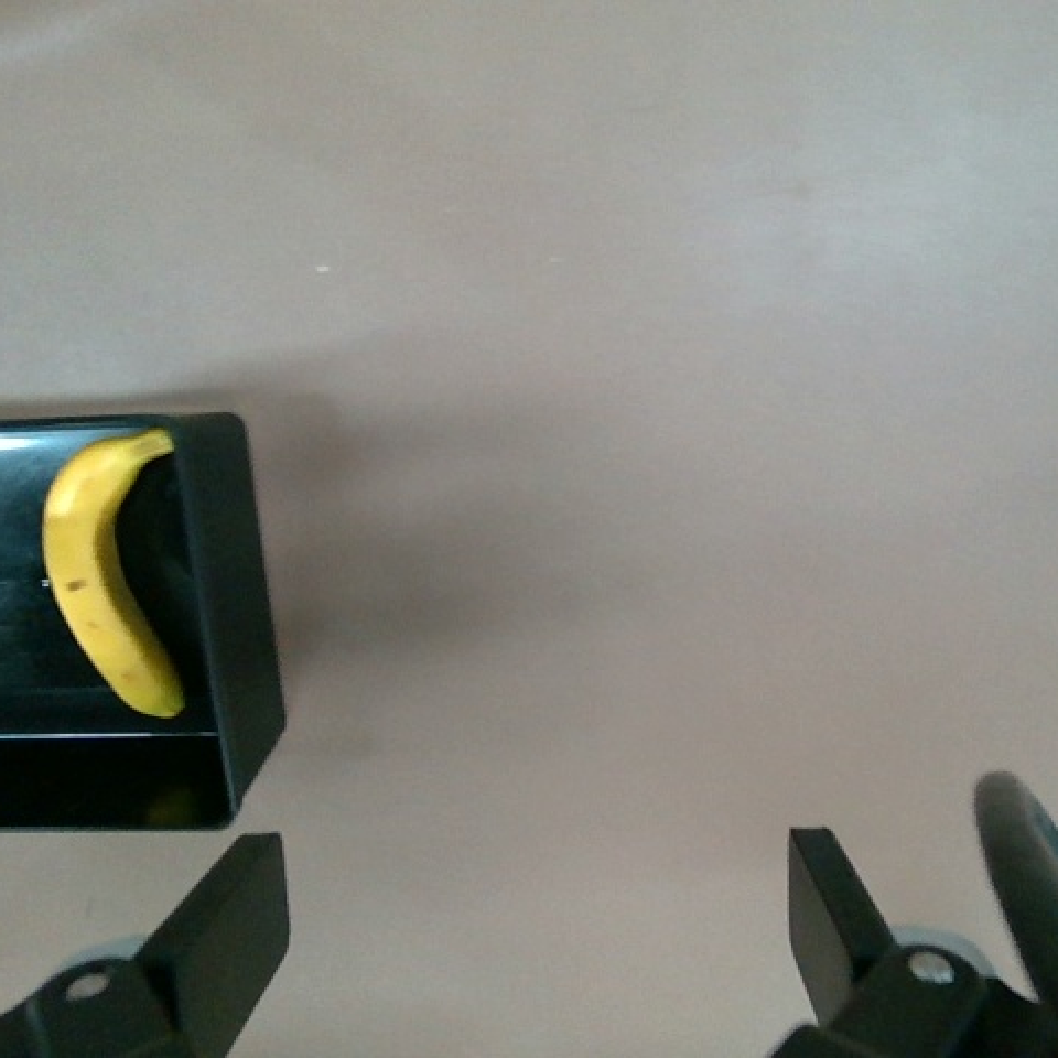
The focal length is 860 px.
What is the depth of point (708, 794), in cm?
59.0
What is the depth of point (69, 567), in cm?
50.9
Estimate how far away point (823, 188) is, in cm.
49.2
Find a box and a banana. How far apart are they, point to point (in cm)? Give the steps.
Box: at (236, 596), depth ~ 50.7 cm
Banana: at (106, 585), depth ~ 52.0 cm
Offset in the image plane ~ 8.6 cm
Depth offset = 52.0 - 50.7 = 1.3 cm
Straight-line distance = sqrt(offset in the image plane**2 + depth offset**2) = sqrt(8.6**2 + 1.3**2) = 8.7 cm
